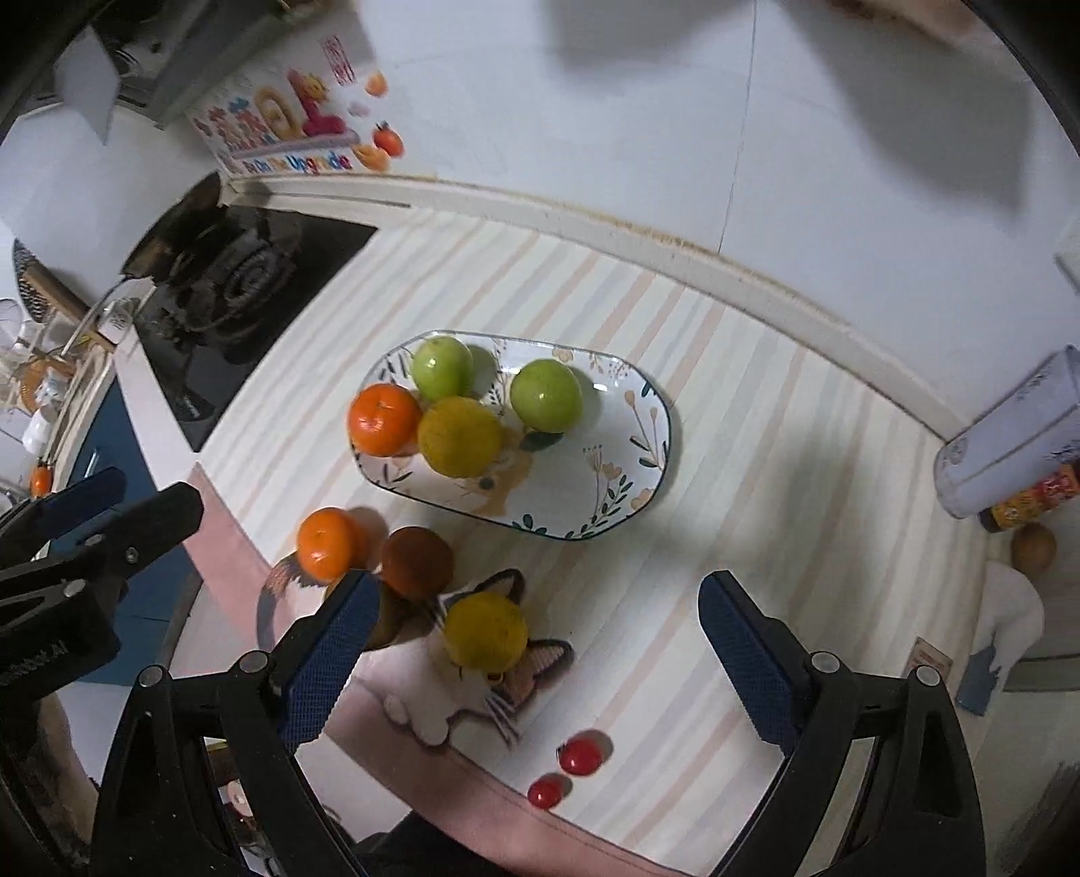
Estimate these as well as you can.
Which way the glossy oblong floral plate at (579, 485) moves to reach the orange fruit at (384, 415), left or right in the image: left.
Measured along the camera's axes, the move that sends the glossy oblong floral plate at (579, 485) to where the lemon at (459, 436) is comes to 0.088m to the left, 0.036m up and 0.030m back.
